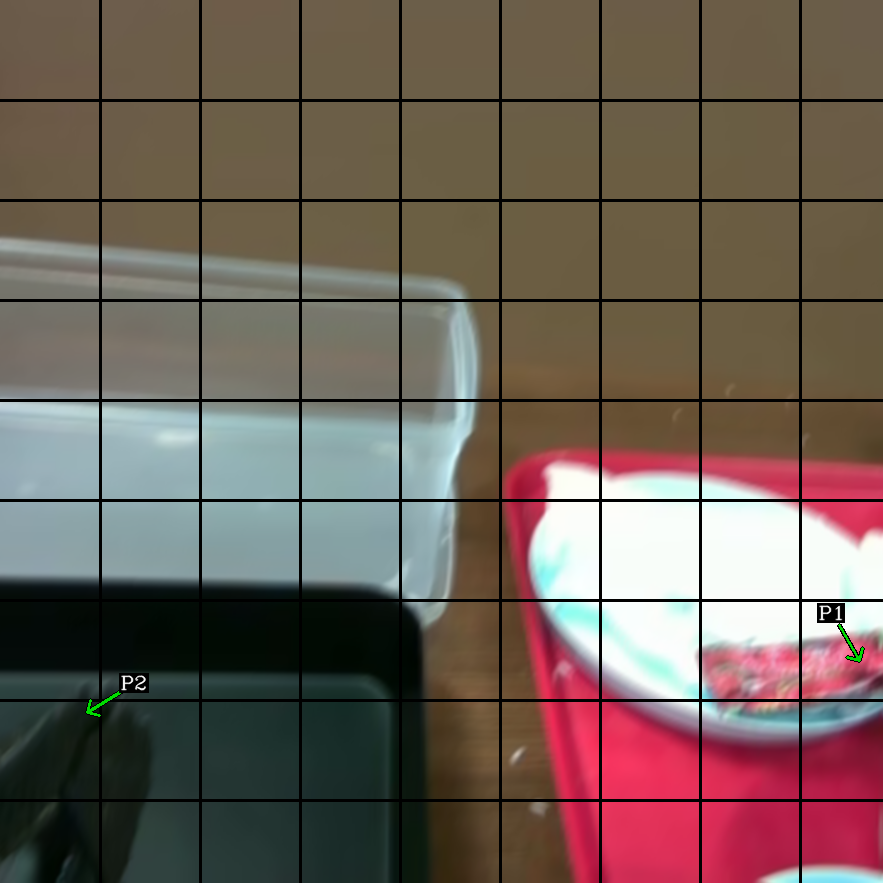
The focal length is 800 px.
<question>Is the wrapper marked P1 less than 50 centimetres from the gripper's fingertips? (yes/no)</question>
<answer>yes</answer>
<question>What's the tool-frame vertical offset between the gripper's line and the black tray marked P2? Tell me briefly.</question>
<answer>0.9 centimetres up.</answer>
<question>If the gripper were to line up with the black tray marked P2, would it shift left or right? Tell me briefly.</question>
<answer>For the black tray marked P2, it's left.</answer>
